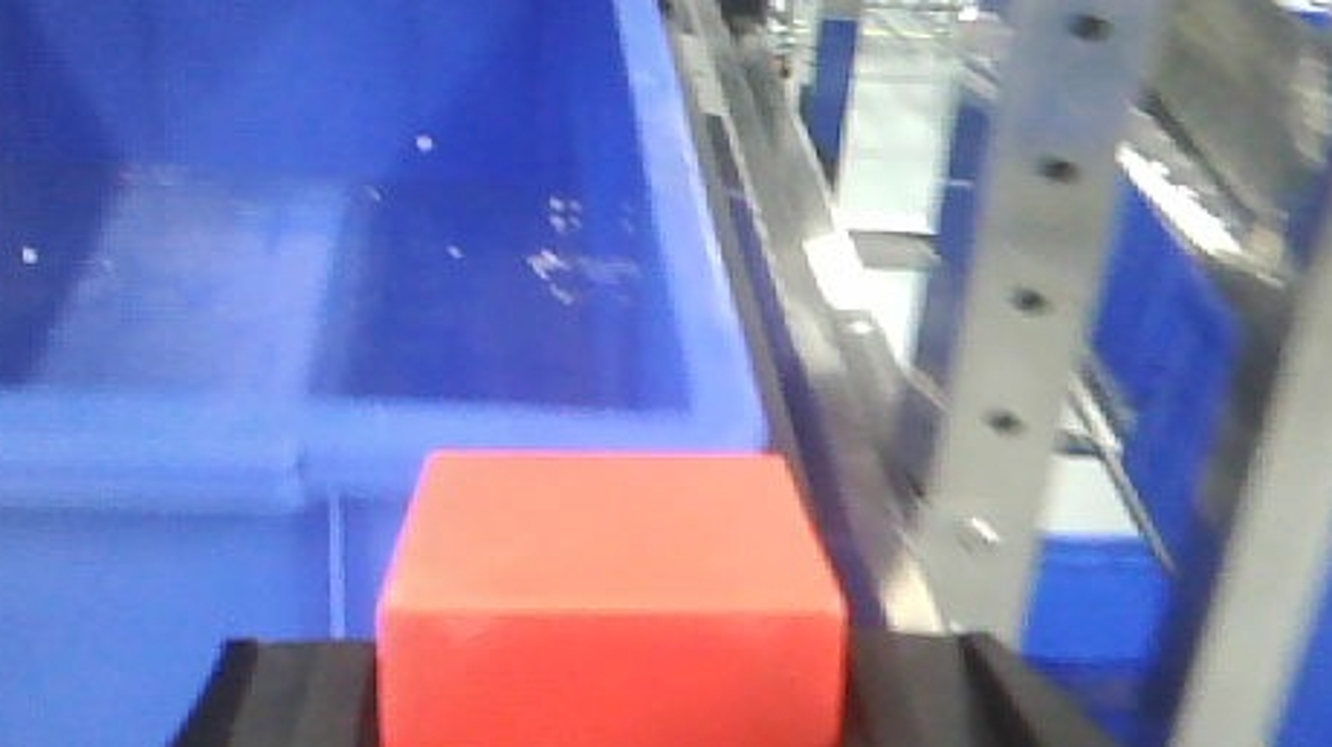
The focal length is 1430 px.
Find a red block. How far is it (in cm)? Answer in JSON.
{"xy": [615, 626], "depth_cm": 9.8}
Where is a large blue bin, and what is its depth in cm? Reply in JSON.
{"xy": [137, 204], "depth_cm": 76.1}
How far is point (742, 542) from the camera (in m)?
0.111
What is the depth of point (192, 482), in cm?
35.1
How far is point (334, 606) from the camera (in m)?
0.383
